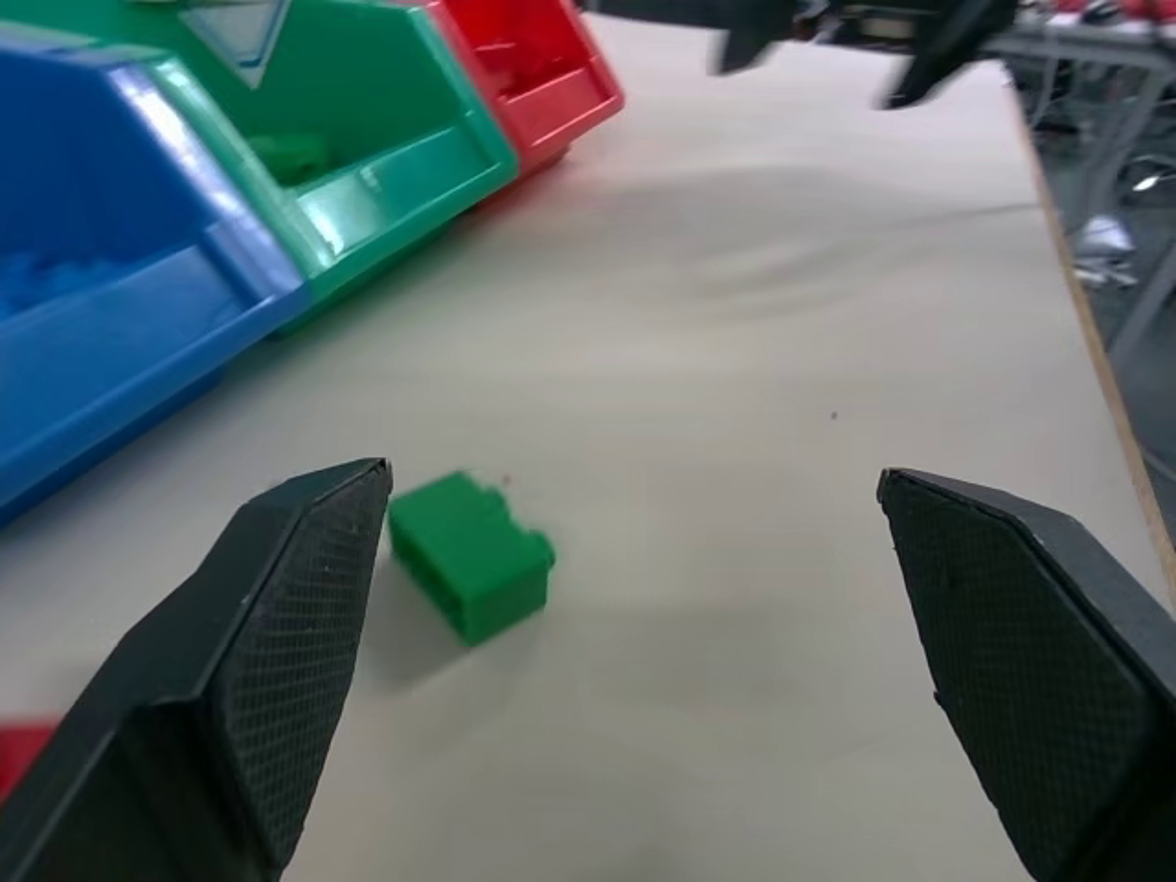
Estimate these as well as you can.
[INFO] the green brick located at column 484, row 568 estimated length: 3.4 cm
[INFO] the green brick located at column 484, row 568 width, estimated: 2.2 cm
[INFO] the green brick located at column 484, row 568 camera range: 13.5 cm
